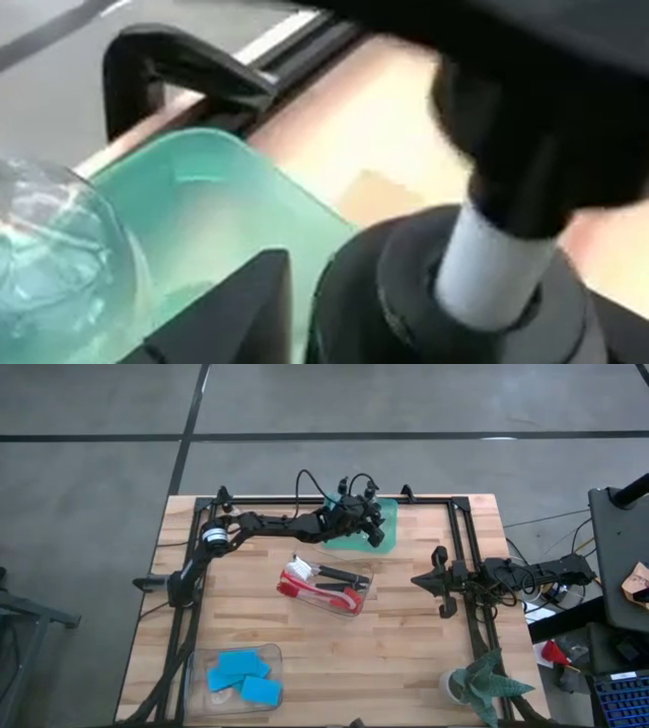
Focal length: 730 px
| distance camera to the black collar near x=452, y=362 | 7.2 cm |
| the spot at pixel x=209, y=356 range from camera | 7.5 cm |
| viewer distance to the spot at pixel x=405, y=329 | 7.5 cm |
| straight-line distance the spot at pixel x=485, y=300 to the black collar near x=452, y=362 | 0.8 cm |
| the spot at pixel x=463, y=356 camera range | 7.2 cm |
| the spot at pixel x=501, y=334 range from camera | 7.3 cm |
| depth reading for the spot at pixel x=479, y=308 | 7.0 cm |
| the spot at pixel x=360, y=268 z distance from camera | 8.3 cm |
